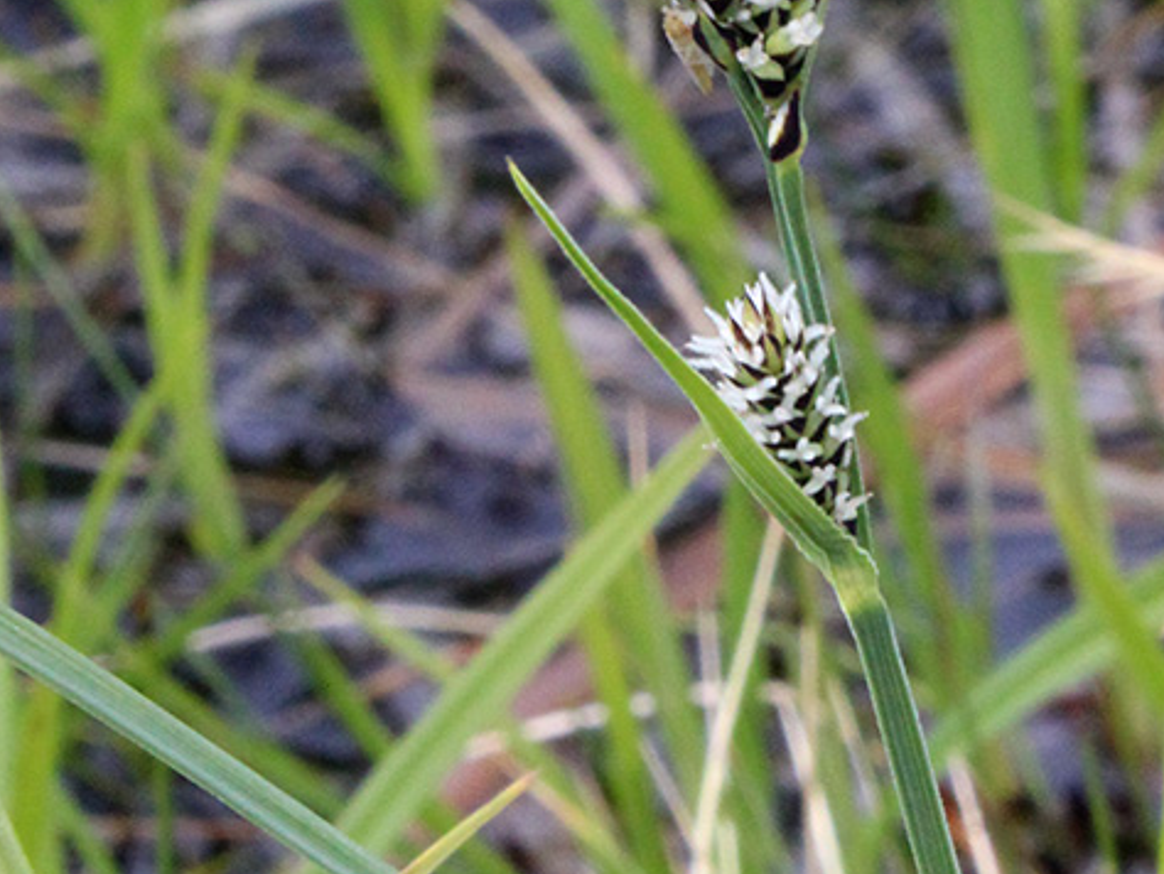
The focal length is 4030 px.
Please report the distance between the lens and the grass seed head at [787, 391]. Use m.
0.218 meters
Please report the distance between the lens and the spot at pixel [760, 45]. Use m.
0.216 meters
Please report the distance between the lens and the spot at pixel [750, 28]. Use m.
0.217 meters
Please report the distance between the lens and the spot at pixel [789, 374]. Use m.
0.218 meters
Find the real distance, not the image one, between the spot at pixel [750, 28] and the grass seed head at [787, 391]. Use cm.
2.0 centimeters
